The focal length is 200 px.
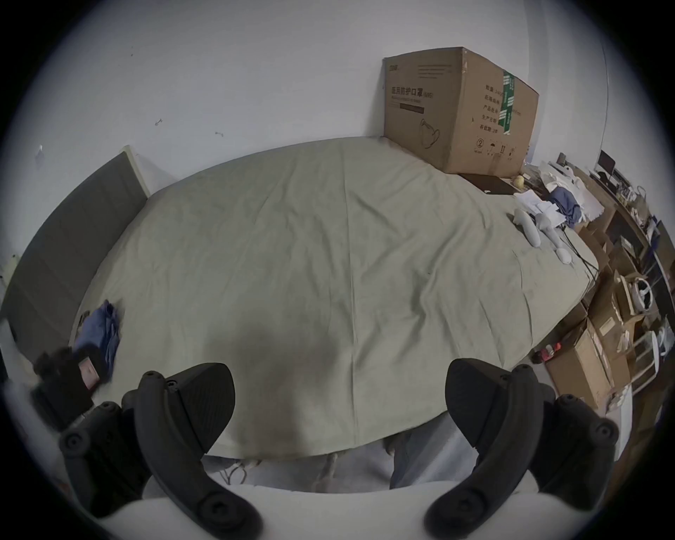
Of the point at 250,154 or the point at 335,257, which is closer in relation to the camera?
the point at 335,257

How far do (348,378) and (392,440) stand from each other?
97 millimetres

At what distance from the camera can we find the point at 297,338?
0.850 ft

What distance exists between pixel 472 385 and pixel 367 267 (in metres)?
0.276

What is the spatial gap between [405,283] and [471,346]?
0.467ft

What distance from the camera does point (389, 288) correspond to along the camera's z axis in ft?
0.997

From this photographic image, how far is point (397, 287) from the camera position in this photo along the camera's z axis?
0.998ft

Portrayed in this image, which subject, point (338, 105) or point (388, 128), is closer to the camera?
point (338, 105)

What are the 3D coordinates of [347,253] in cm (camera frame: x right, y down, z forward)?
(1.8, -3.0, 35.6)

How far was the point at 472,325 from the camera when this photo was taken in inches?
9.93

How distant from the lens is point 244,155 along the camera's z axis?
921 mm

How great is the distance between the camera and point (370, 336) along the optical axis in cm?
25.6

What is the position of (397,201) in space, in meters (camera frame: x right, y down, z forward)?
(0.152, -0.174, 0.470)

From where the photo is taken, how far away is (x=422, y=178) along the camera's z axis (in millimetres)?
564

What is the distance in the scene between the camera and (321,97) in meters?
0.790

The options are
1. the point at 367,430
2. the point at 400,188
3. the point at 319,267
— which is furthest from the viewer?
the point at 400,188

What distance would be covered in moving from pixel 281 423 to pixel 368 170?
2.244 ft

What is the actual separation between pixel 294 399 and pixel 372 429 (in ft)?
0.325

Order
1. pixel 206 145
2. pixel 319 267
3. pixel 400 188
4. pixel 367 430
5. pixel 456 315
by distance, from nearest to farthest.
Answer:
pixel 367 430 → pixel 456 315 → pixel 319 267 → pixel 400 188 → pixel 206 145

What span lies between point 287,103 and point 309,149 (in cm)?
32.2

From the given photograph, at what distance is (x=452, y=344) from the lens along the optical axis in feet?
0.778

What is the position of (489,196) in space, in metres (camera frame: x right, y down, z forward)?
(0.510, -0.248, 0.511)

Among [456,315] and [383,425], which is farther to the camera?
[456,315]
